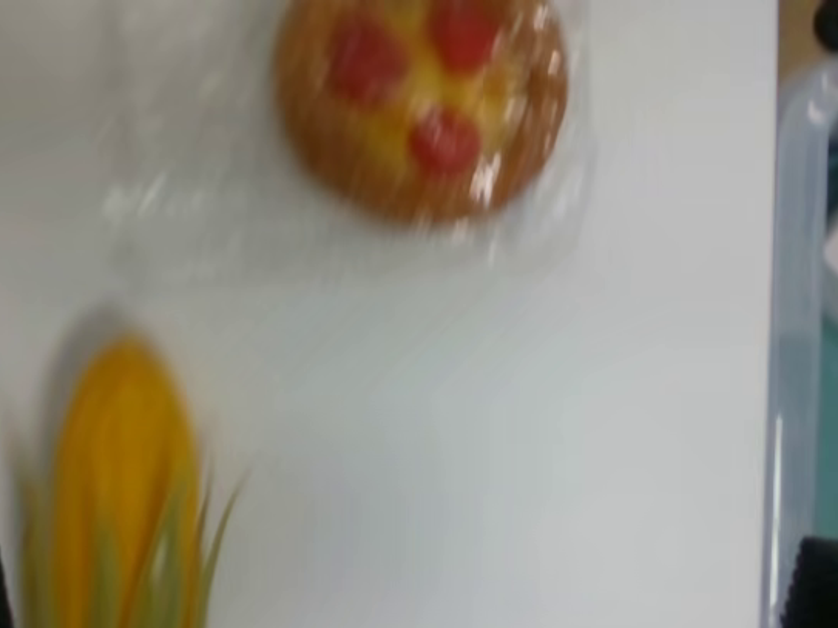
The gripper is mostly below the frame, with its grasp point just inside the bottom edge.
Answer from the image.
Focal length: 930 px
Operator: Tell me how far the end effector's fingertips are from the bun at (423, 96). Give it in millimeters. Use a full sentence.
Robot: The separation between the fingertips and the bun at (423, 96) measures 153 millimetres.
